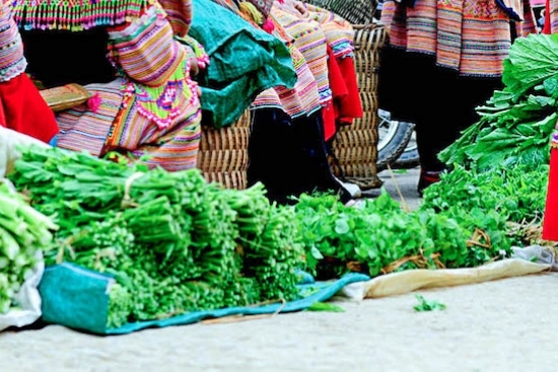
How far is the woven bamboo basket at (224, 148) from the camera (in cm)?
609.4
